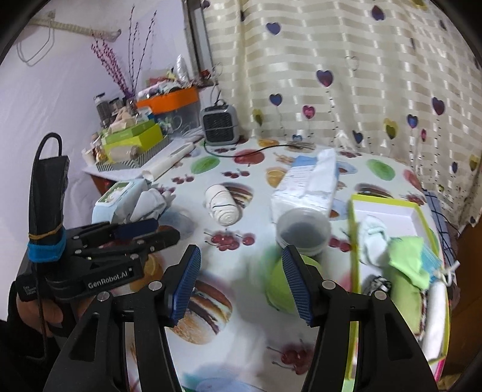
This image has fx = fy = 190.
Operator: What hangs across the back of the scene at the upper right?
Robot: A pale patterned curtain
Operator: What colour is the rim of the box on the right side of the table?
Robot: The rim is yellow-green.
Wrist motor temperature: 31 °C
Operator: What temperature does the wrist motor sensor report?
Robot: The wrist motor sensor reports 31 °C.
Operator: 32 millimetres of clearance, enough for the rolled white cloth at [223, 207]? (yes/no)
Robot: No.
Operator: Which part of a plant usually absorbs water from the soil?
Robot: The roots usually absorb water from the soil.
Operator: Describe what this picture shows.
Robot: A table with a colourful patterned cover holds various containers and cloths in front of curtains, with a hand holding a black device at the left.
